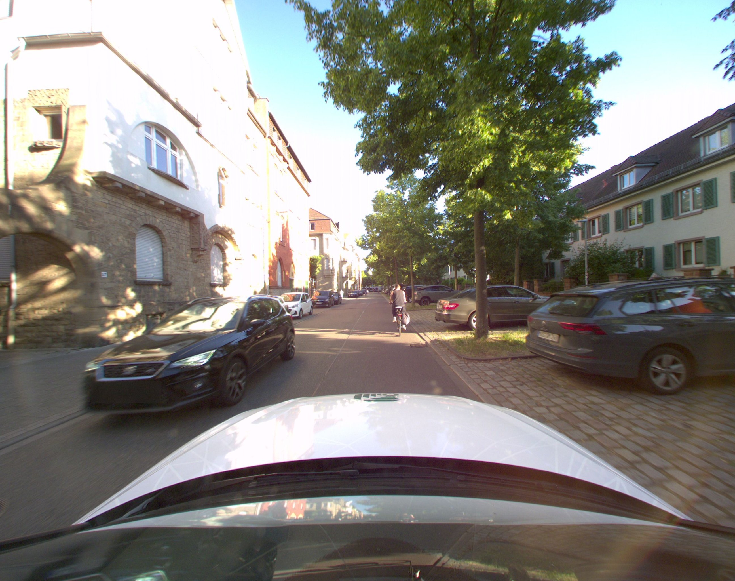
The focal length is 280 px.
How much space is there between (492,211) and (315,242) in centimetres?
4757

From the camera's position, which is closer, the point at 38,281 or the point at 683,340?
the point at 683,340

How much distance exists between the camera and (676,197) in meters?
14.6

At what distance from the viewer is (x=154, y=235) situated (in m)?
10.4

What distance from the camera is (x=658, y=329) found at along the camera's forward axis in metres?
3.59

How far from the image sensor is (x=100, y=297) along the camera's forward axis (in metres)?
8.05

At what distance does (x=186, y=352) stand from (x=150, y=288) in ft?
27.3

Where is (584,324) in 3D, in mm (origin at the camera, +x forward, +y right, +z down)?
(3823, 2945, 495)

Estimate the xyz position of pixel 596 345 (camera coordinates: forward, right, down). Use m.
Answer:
(3.68, 2.99, 0.74)

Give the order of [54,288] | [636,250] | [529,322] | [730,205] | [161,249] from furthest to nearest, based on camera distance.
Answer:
[636,250] > [730,205] > [161,249] > [54,288] > [529,322]

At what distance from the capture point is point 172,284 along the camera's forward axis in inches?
424

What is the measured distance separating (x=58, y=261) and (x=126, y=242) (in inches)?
63.6

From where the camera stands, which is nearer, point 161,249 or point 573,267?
point 161,249

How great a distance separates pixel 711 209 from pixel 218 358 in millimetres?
20852

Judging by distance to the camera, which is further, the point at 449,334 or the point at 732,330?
the point at 449,334

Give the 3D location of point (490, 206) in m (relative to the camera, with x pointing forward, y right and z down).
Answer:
(4.74, 2.03, -1.41)

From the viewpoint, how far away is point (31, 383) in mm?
4972

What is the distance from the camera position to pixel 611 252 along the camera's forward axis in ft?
50.5

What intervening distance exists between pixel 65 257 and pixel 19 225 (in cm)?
195

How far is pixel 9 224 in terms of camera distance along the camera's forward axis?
6.09m

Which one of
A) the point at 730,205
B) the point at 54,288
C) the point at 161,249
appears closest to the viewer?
the point at 54,288

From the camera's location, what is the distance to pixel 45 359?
6747mm

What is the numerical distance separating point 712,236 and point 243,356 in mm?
20334
